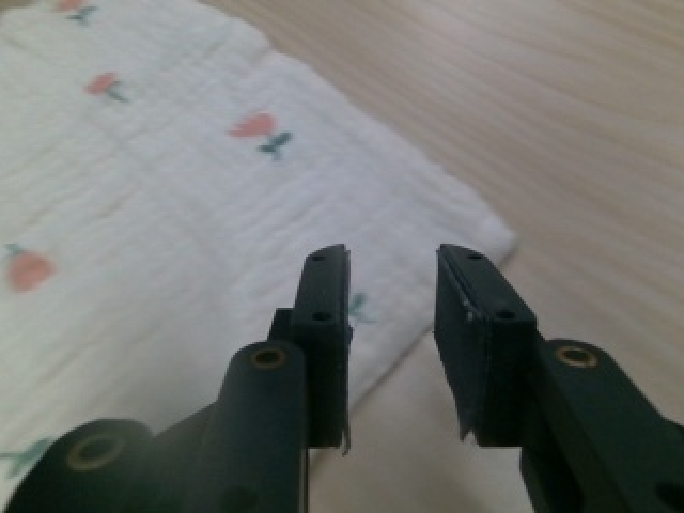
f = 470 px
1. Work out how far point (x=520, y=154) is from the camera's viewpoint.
Approximately 0.165 meters.
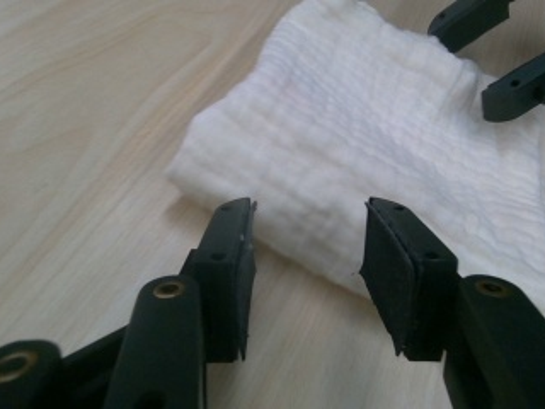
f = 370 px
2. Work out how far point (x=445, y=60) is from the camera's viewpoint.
Approximately 0.168 meters.
